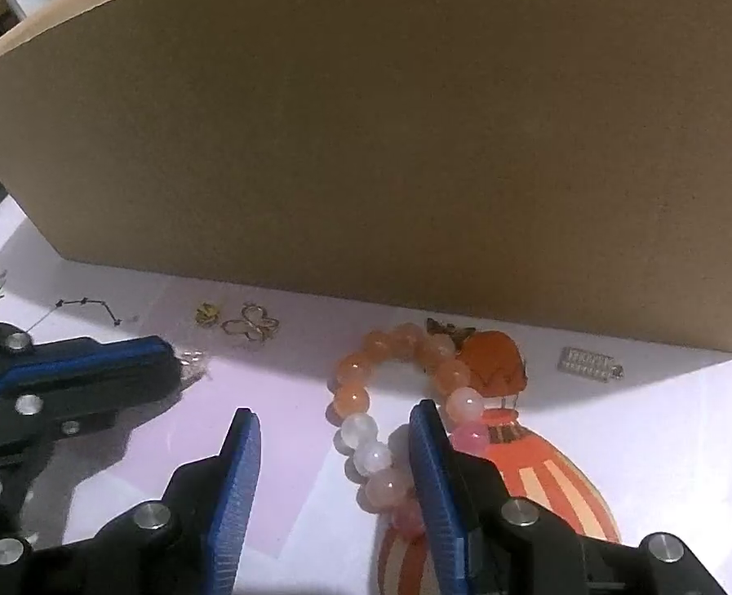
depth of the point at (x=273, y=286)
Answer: Close to 16.9 cm.
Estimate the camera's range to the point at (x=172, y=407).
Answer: Around 15.0 cm.
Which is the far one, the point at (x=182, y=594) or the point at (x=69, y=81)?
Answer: The point at (x=69, y=81) is the more distant one.
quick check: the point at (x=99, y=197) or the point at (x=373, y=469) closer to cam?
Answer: That would be the point at (x=373, y=469).
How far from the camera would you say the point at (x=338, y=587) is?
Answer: I'd say 10.5 cm.
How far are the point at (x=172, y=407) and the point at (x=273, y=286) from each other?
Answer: Just about 5.3 cm.
